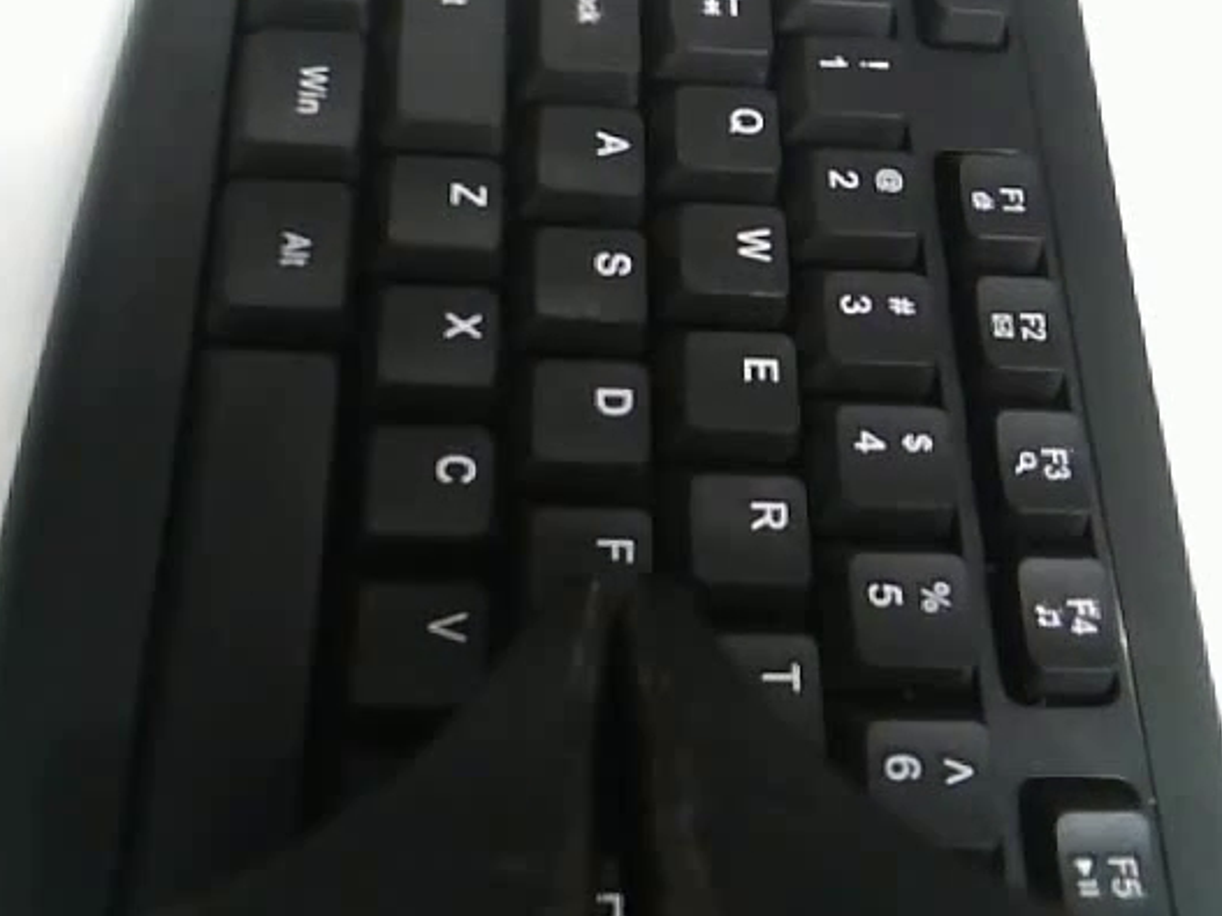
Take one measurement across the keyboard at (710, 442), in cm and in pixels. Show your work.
Actual size ~ 14.4 cm
Edge pixels: (24, 442), (1160, 442)
Size in the image = 1160 - 24 = 1136 px
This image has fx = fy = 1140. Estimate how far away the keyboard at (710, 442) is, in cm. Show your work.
Distance = focal length * actual size / size in the image = 1140 * 14.4 / 1136 = 14.5 cm
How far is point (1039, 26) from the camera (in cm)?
17.5
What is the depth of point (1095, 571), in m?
0.140
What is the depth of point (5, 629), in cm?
13.2
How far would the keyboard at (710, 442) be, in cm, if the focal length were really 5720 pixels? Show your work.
Distance = focal length * actual size / size in the image = 5720 * 14.4 / 1136 = 72.5 cm
